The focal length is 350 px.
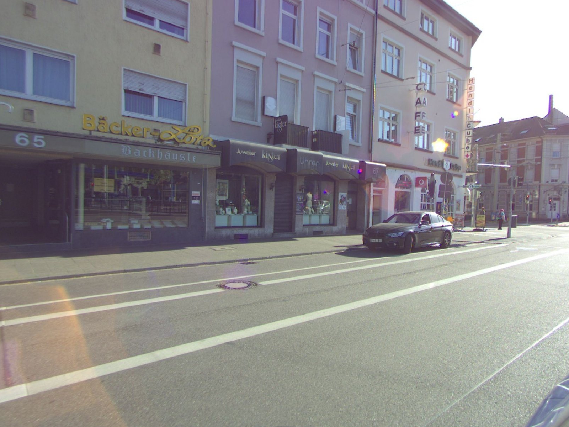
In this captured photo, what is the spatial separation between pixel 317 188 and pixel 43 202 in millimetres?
12018

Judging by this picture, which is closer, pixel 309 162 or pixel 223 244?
pixel 223 244

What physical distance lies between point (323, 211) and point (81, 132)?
11.2 metres

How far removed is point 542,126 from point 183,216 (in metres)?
54.3

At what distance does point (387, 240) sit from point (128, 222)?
28.9 ft

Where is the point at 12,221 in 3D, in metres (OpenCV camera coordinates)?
(-11.36, 0.33, 14.76)

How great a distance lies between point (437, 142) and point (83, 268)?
22.7m

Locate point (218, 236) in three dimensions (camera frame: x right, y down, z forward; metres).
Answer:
(-2.55, 0.86, 13.76)

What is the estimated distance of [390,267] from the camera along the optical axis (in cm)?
905

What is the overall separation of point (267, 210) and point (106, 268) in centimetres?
797

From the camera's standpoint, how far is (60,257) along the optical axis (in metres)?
9.16

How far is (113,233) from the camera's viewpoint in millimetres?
11284

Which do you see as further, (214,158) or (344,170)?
(344,170)

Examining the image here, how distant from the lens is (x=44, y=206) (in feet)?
43.1

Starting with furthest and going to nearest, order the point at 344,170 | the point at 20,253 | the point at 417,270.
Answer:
the point at 344,170 > the point at 20,253 > the point at 417,270

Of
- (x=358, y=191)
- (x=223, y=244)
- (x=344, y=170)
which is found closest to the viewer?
(x=223, y=244)

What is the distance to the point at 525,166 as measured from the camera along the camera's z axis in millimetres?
49773

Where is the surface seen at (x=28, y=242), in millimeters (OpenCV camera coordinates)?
(-7334, 784, 10128)

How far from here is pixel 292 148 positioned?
47.1 feet

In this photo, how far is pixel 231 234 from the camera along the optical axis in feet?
46.3

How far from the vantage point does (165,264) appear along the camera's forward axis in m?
8.85

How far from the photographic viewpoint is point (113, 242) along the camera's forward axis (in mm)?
11312
